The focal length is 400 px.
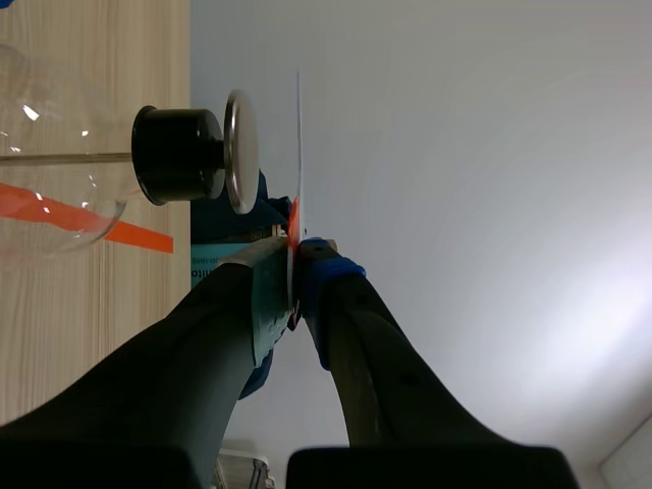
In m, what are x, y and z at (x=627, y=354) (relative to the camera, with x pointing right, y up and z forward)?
(1.283, -0.486, 1.711)

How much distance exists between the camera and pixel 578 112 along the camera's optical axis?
107.6 centimetres

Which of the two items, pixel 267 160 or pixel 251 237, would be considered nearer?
pixel 251 237

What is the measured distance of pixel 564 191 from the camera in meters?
1.211

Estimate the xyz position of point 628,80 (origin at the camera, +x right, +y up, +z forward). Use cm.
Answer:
(77.5, 42.3, 103.0)

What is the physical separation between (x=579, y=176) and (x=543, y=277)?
400mm

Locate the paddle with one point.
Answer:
(299,153)

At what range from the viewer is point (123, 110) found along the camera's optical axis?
368mm

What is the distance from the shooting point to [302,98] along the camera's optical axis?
1040 millimetres

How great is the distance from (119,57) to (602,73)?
114.3cm

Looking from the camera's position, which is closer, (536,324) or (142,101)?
(142,101)

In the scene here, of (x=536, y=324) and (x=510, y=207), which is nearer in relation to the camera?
(x=510, y=207)

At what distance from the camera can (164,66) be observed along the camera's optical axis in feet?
1.530

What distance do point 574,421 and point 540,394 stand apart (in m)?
0.379

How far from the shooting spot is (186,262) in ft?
1.678

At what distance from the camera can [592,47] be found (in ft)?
3.223

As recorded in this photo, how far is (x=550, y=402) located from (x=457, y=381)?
1.805 feet

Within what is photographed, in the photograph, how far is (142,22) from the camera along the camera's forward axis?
41.0 centimetres
